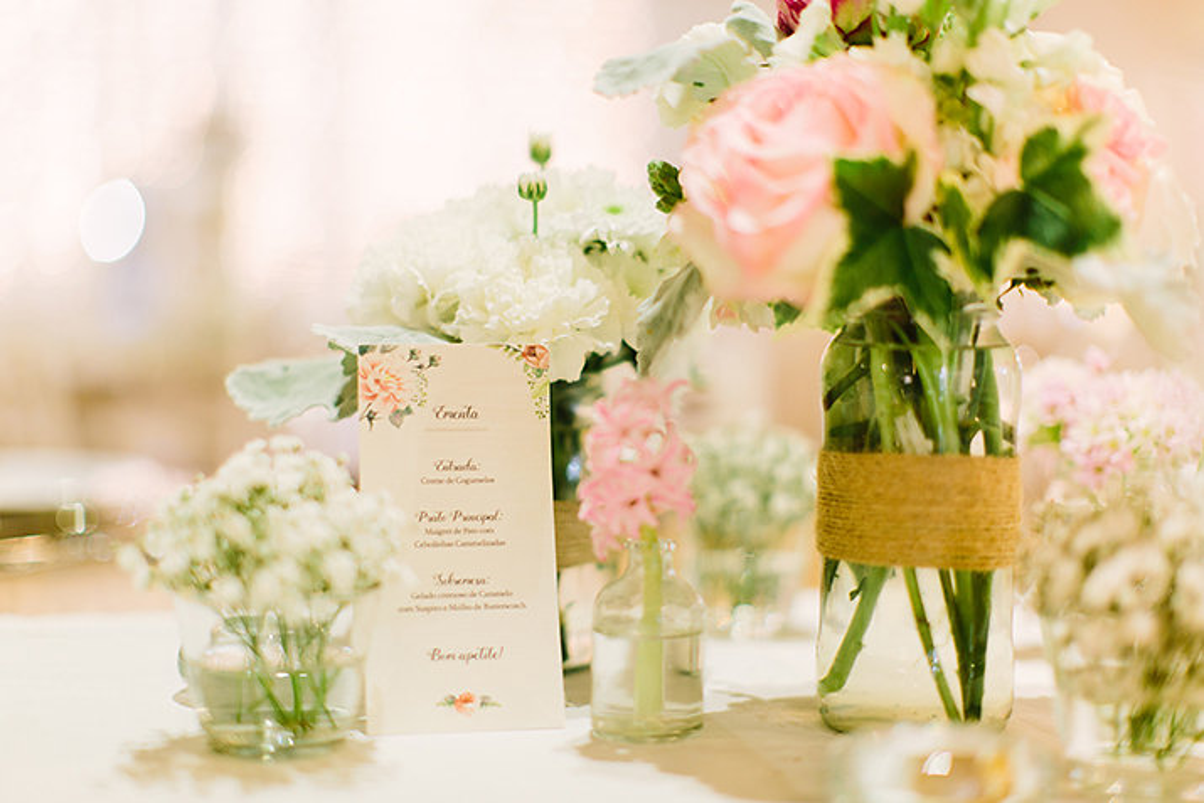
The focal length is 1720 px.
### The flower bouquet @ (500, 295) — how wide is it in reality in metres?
0.232 metres

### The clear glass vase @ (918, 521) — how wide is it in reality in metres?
0.086 metres

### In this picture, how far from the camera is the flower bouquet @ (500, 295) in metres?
0.803 metres

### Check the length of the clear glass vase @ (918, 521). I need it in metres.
0.178 metres

